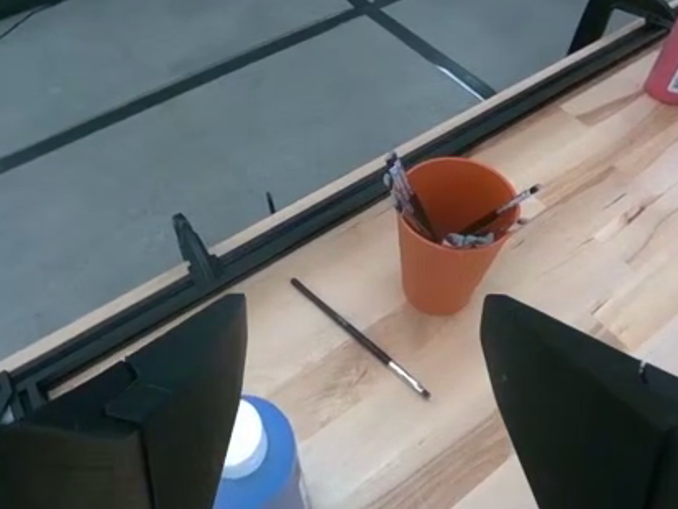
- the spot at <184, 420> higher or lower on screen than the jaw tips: lower
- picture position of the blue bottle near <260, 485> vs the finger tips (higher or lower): lower
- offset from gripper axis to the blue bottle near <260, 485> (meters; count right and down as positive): (-0.038, 0.125)
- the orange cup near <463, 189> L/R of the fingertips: right
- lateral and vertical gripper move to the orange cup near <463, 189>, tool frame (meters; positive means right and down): (0.088, 0.056)
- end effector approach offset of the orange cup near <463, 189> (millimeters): 273
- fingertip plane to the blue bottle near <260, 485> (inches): 2.9
